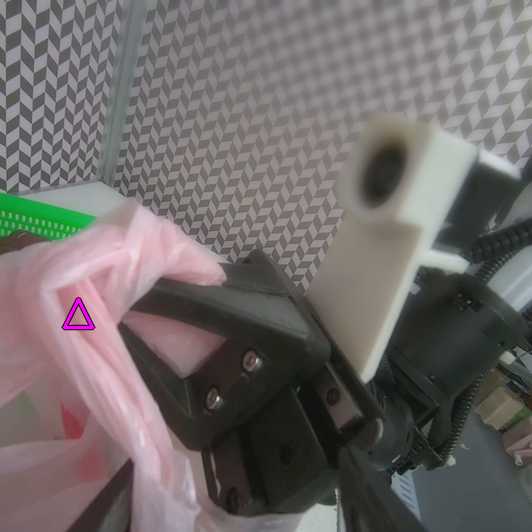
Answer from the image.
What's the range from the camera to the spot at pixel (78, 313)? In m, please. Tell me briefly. Around 0.069 m.
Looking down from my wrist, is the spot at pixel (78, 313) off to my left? yes
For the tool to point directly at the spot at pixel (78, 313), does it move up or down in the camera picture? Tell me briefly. The gripper should go up.
